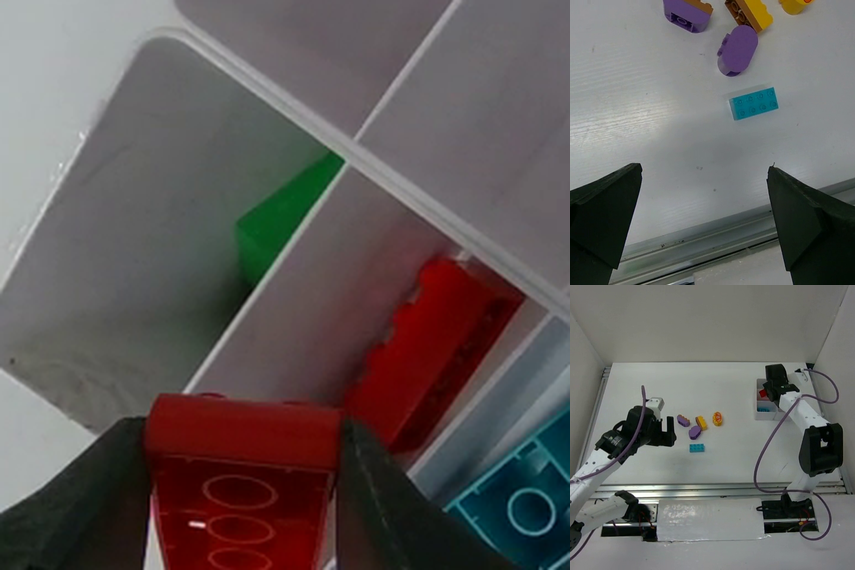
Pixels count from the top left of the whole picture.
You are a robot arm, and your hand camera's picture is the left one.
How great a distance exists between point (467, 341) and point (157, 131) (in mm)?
119

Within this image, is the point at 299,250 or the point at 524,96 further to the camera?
the point at 524,96

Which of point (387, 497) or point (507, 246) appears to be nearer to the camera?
point (387, 497)

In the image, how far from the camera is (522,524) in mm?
238

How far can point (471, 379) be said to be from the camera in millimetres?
275

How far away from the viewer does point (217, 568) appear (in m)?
0.17

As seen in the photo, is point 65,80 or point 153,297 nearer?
point 153,297

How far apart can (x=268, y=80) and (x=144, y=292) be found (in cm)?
9.3

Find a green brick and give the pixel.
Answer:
(285, 215)

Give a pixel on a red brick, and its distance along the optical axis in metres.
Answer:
(244,496), 0.145 metres

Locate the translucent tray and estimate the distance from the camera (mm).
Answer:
(62, 230), 210 mm

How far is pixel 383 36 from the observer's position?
249 mm

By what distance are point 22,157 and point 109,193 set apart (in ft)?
0.64

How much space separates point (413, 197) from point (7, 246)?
262 mm

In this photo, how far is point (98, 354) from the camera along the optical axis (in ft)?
0.80

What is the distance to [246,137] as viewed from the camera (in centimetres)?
23.8

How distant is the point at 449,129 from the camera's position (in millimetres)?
211

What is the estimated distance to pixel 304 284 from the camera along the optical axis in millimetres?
212

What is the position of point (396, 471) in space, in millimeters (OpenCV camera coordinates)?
(15, 26, 118)

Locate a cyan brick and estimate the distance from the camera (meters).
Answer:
(566, 480), 0.232 meters

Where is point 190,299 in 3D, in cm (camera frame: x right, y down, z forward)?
(-3.0, 0.5, 27.5)
